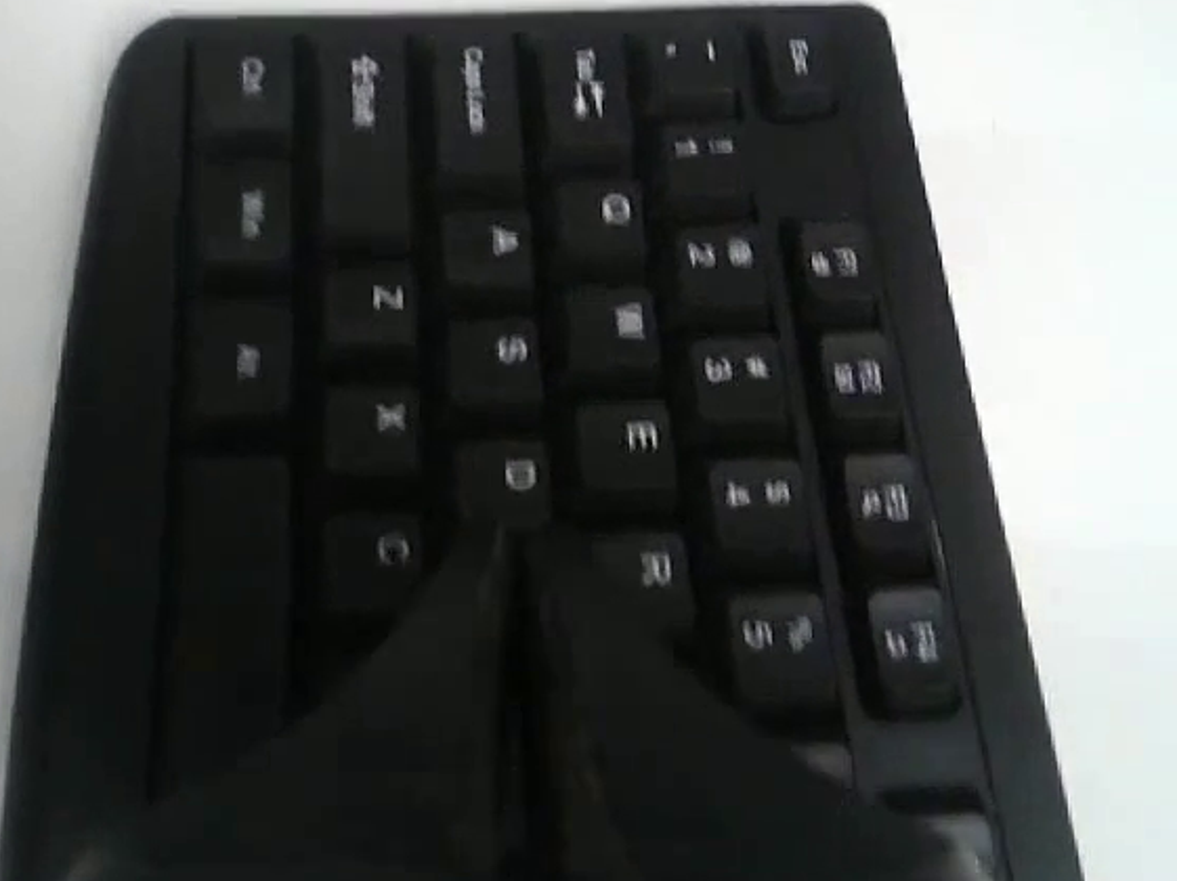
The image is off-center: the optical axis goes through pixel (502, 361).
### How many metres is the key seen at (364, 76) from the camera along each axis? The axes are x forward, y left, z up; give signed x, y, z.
0.174, 0.024, 0.048

